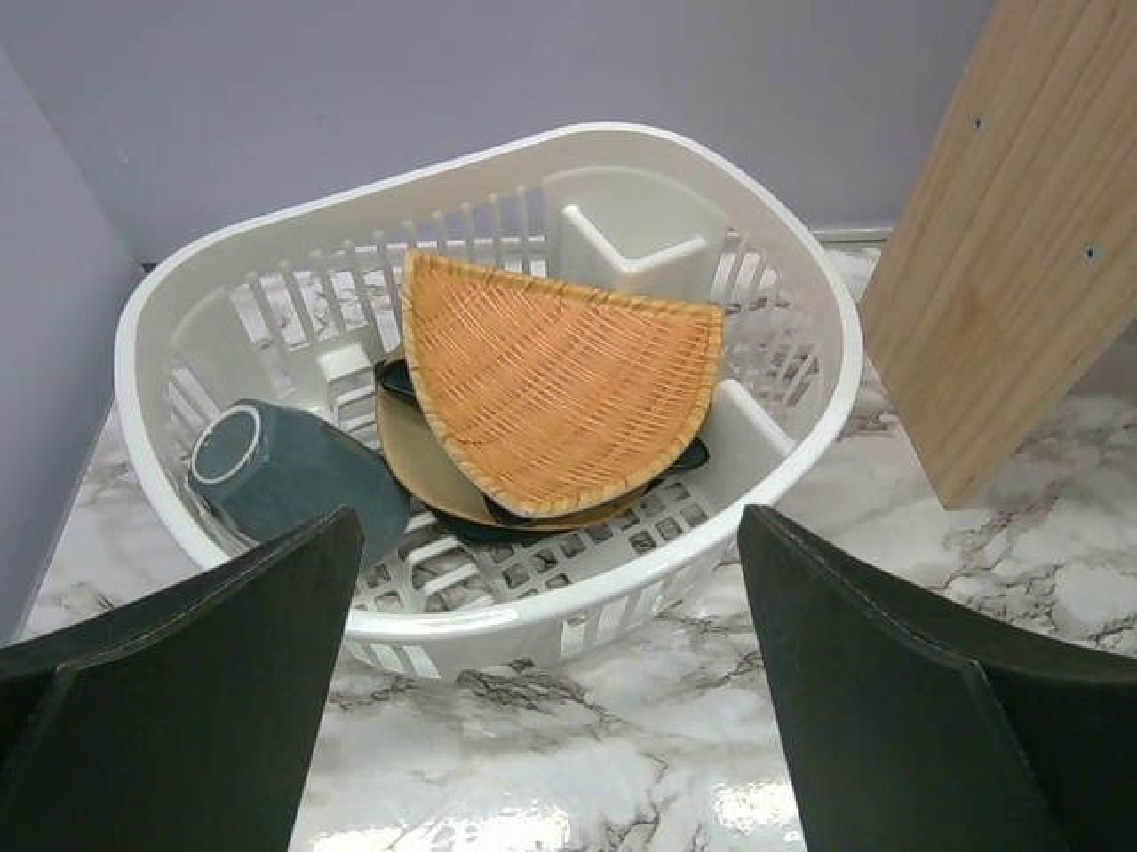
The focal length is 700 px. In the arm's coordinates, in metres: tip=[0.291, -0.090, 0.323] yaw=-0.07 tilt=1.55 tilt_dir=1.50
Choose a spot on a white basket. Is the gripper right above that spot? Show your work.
White basket: at (278, 306)
Going straight down, the gripper lands at: (551, 807)
Offset right in the image ≈ -0.197 m
Offset up in the image ≈ 0.291 m
Image right, in the arm's axes = (cos(yaw), sin(yaw)) = (cos(-0.07), sin(-0.07)) = (0.998, -0.070)
Image up, in the arm's axes = (-sin(yaw), cos(yaw)) = (0.070, 0.998)
Move = offset right × image right + offset up × image up = -0.197 × (0.998, -0.070) + 0.291 × (0.070, 0.998) = (-0.176, 0.304) m
New position = tip + move = (0.291, -0.090) + (-0.176, 0.304) = (0.115, 0.214) m
Length of the move = √((-0.176)² + 0.304²) = 0.351 m
Lined up (within 0.02 m)? 0.351 ≥ 0.02, so no
